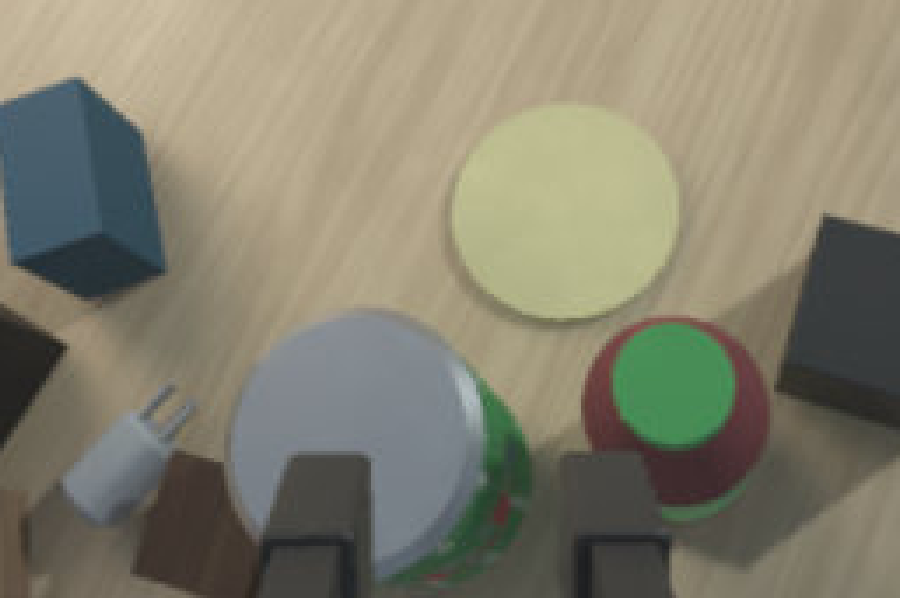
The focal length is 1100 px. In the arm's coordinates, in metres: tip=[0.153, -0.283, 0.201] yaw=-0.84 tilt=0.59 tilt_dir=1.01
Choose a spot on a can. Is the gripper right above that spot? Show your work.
Can: pixel (407, 435)
Where the gripper would land: (605, 571)
Error right in the image ≈ -0.044 m
Error up in the image ≈ 0.033 m
Image right, in the arm's axes = (cos(yaw), sin(yaw)) = (cos(-0.84), sin(-0.84)) = (0.667, -0.745)
Image up, in the arm's axes = (-sin(yaw), cos(yaw)) = (0.745, 0.667)
Move = error right · image right + error up · image up = -0.044 · (0.667, -0.745) + 0.033 · (0.745, 0.667) = (-0.005, 0.055) m
New position = tip + move = (0.153, -0.283) + (-0.005, 0.055) = (0.148, -0.228) m
Length of the move = √((-0.005)² + 0.055²) = 0.055 m
Lined up (within 0.02 m)? 0.055 ≥ 0.02, so no
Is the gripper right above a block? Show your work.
Block: pixel (197, 536)
Where the gripper would land: (605, 571)
Error right in the image ≈ -0.131 m
Error up in the image ≈ 0.013 m
Image right, in the arm's axes = (cos(yaw), sin(yaw)) = (cos(-0.84), sin(-0.84)) = (0.667, -0.745)
Image up, in the arm's axes = (-sin(yaw), cos(yaw)) = (0.745, 0.667)
Move = error right · image right + error up · image up = -0.131 · (0.667, -0.745) + 0.013 · (0.745, 0.667) = (-0.078, 0.106) m
New position = tip + move = (0.153, -0.283) + (-0.078, 0.106) = (0.075, -0.177) m
Length of the move = √((-0.078)² + 0.106²) = 0.132 m
Lined up (within 0.02 m)? 0.132 ≥ 0.02, so no
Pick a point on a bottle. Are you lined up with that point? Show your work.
Bottle: pixel (681, 410)
Where the gripper would land: (605, 571)
Error right in the image ≈ 0.029 m
Error up in the image ≈ 0.035 m
Image right, in the arm's axes = (cos(yaw), sin(yaw)) = (cos(-0.84), sin(-0.84)) = (0.667, -0.745)
Image up, in the arm's axes = (-sin(yaw), cos(yaw)) = (0.745, 0.667)
Move = error right · image right + error up · image up = 0.029 · (0.667, -0.745) + 0.035 · (0.745, 0.667) = (0.045, 0.002) m
New position = tip + move = (0.153, -0.283) + (0.045, 0.002) = (0.198, -0.281) m
Length of the move = √(0.045² + 0.002²) = 0.045 m
Lined up (within 0.02 m)? 0.045 ≥ 0.02, so no
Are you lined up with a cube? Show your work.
Cube: pixel (884, 326)
Where the gripper would land: (605, 571)
Error right in the image ≈ 0.093 m
Error up in the image ≈ 0.069 m
Image right, in the arm's axes = (cos(yaw), sin(yaw)) = (cos(-0.84), sin(-0.84)) = (0.667, -0.745)
Image up, in the arm's axes = (-sin(yaw), cos(yaw)) = (0.745, 0.667)
Move = error right · image right + error up · image up = 0.093 · (0.667, -0.745) + 0.069 · (0.745, 0.667) = (0.113, -0.023) m
New position = tip + move = (0.153, -0.283) + (0.113, -0.023) = (0.266, -0.306) m
Length of the move = √(0.113² + (-0.023)²) = 0.115 m
Lined up (within 0.02 m)? 0.115 ≥ 0.02, so no
